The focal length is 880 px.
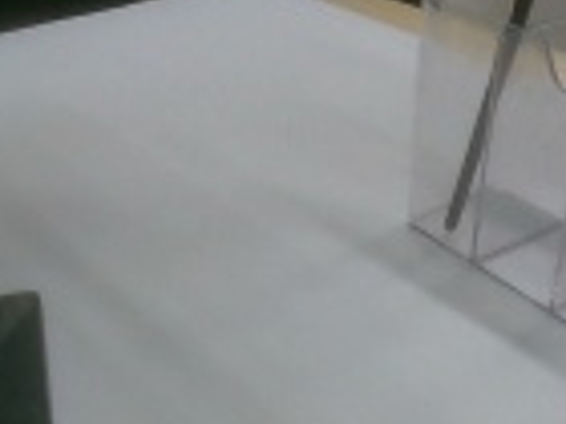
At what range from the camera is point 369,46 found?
0.579 meters

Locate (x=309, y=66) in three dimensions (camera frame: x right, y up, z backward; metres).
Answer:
(0.017, 0.088, -0.545)

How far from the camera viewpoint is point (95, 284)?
0.345 meters

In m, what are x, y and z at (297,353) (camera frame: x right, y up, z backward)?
(0.005, -0.050, -0.308)

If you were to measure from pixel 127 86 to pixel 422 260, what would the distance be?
9.21 inches

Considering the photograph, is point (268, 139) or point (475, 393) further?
point (268, 139)

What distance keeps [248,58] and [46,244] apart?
0.755 feet

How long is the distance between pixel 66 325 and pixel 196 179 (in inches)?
4.63

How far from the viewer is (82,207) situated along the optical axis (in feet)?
1.299

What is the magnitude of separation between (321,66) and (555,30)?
23.0cm

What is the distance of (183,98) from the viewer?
0.503m

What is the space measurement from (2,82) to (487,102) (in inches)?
12.22

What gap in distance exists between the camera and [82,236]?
376 mm

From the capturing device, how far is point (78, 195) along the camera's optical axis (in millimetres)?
406

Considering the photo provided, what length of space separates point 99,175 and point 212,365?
0.503 feet

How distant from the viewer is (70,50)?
56.7 cm

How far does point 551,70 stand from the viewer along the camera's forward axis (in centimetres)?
29.1

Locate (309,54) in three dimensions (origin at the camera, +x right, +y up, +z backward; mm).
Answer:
(17, 98, -563)

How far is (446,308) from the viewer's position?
1.083ft
